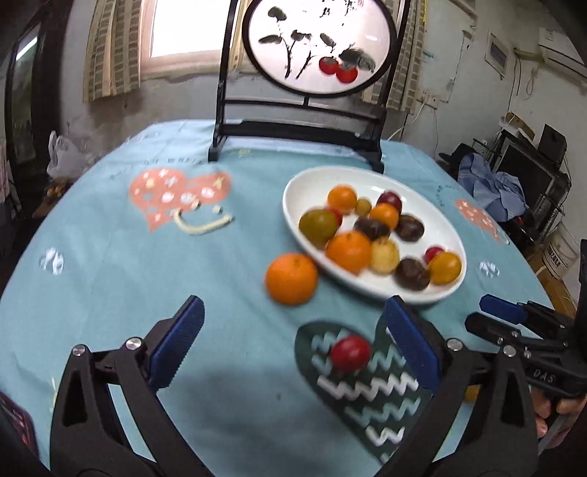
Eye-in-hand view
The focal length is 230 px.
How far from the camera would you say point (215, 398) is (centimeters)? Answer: 12.0 cm
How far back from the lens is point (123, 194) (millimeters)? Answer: 250 mm
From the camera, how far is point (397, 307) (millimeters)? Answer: 96 mm
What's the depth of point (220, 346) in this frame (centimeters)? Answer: 15.1 cm
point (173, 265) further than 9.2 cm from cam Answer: yes
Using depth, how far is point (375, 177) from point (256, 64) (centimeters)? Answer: 31.9 cm
